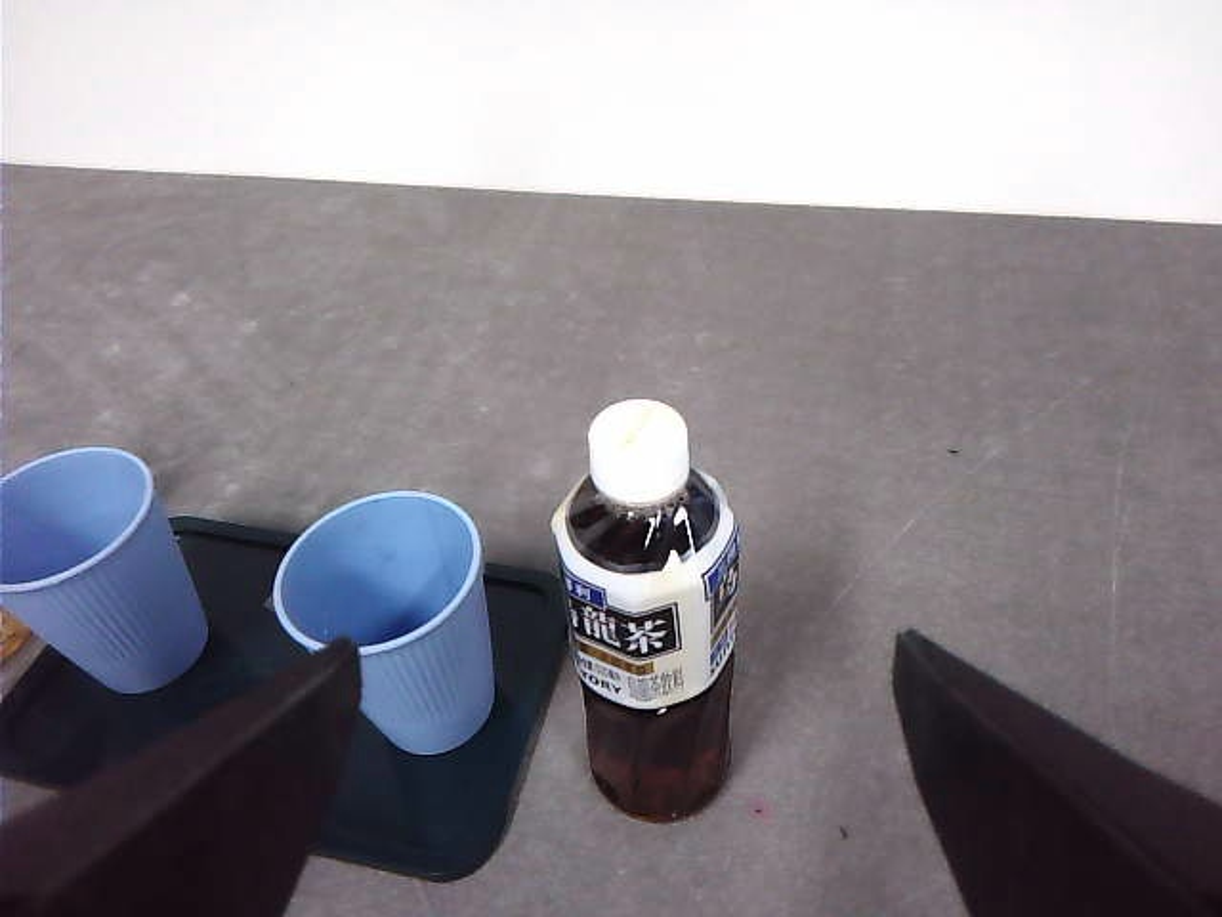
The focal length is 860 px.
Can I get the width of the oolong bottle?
2.3 inches

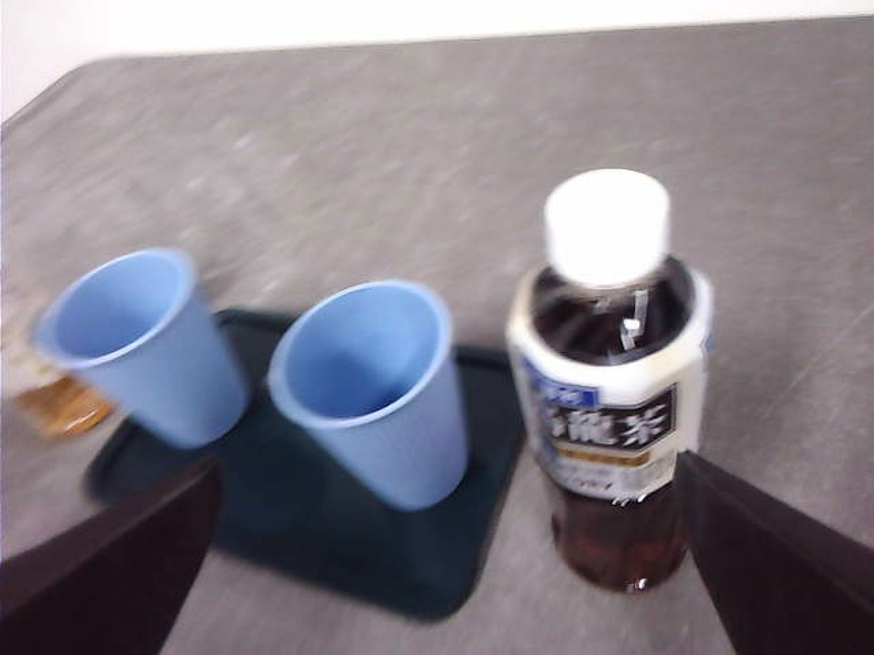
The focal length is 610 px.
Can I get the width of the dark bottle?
2.4 inches

